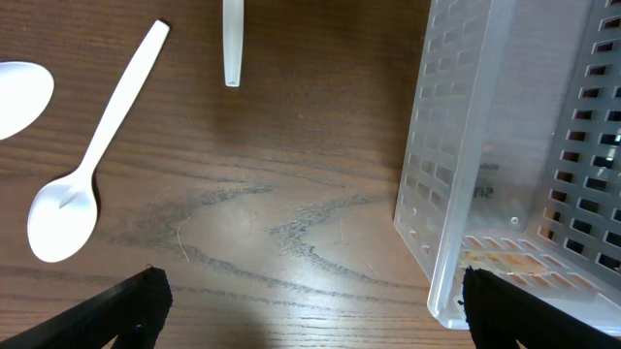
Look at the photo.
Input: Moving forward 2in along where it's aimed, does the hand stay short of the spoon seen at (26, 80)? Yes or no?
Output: Yes.
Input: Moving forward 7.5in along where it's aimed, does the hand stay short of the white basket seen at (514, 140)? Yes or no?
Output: No.
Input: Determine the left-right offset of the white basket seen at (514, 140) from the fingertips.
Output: It's 13.7cm to the right.
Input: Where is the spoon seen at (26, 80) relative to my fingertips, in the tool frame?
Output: Shift 16.1cm to the left, 4.2cm up and 11.0cm forward.
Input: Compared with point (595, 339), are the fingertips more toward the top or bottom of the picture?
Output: The fingertips are closer to the top edge than point (595, 339).
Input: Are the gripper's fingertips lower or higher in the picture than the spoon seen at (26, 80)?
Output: In the picture, the gripper's fingertips appear lower than the spoon seen at (26, 80).
